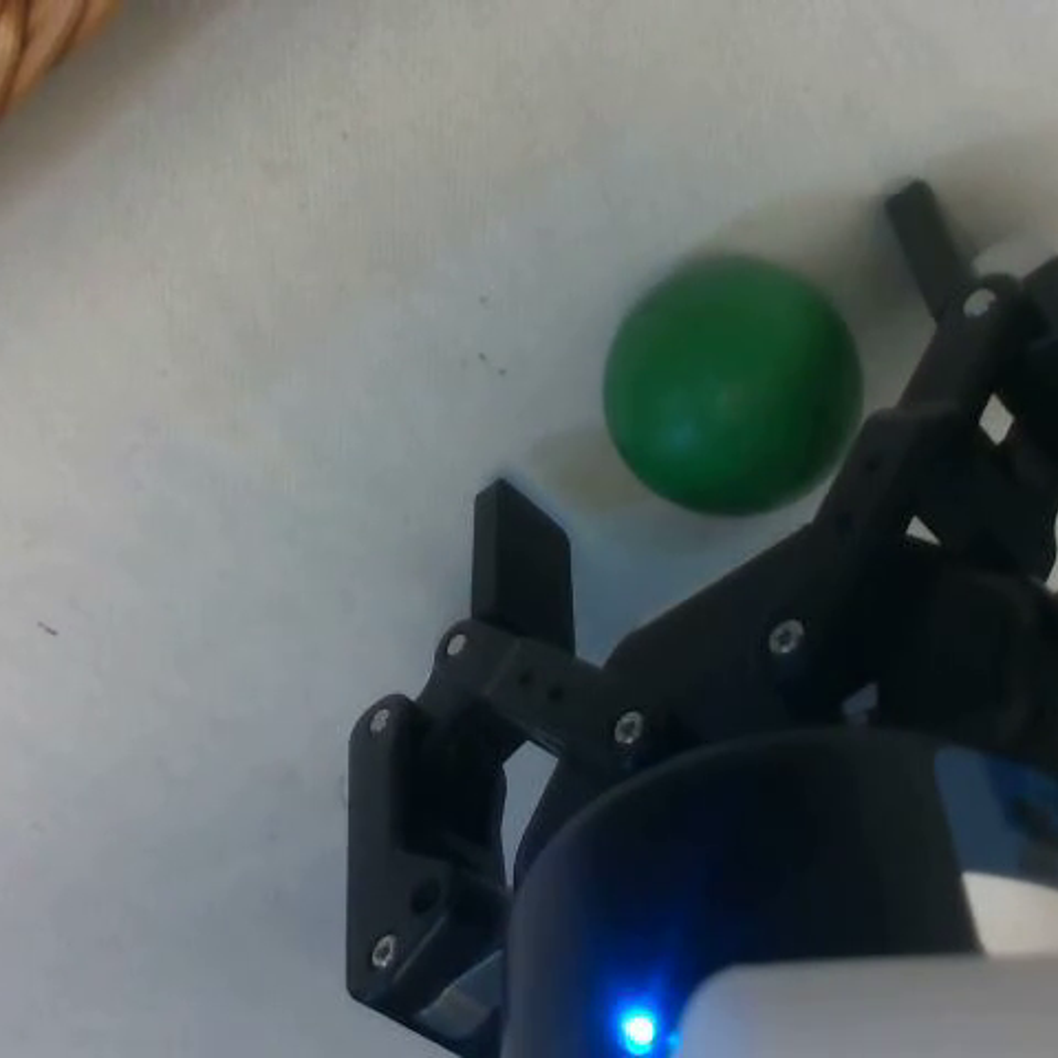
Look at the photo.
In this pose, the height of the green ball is 4.1 cm.
